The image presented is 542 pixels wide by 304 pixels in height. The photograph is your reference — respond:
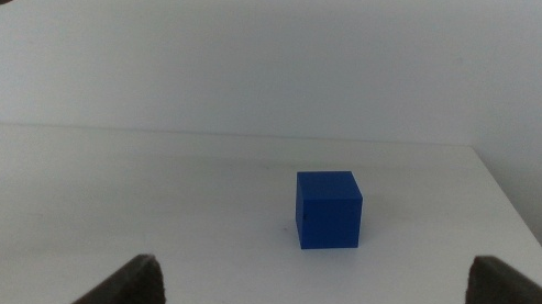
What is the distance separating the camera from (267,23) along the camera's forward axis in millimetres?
611

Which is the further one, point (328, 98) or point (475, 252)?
point (328, 98)

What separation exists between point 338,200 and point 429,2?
30.6cm

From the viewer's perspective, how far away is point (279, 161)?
60.1cm

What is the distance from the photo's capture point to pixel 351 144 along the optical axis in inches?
25.70

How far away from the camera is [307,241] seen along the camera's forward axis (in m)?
0.427

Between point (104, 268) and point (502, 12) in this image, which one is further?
point (502, 12)

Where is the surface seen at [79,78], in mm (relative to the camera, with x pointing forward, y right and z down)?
(662, -251, -96)

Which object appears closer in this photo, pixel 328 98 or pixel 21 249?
pixel 21 249

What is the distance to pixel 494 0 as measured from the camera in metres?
0.576

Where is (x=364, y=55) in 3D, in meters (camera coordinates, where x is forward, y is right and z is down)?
(0.616, 0.116, -0.120)

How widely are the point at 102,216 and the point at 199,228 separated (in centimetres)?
9.6

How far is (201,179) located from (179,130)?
0.486 ft

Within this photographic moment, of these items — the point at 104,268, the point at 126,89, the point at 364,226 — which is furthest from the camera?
the point at 126,89

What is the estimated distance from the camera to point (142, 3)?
24.25 inches

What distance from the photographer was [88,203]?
49.9 cm

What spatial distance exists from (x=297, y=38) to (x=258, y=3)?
0.062 metres

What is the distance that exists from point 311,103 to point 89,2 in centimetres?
30.2

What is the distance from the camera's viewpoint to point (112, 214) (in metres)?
0.482

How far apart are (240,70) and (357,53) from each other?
150mm

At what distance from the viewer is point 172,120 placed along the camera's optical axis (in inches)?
26.60

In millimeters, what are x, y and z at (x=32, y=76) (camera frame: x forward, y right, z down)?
(667, -314, -100)

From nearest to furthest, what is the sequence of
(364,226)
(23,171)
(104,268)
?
1. (104,268)
2. (364,226)
3. (23,171)
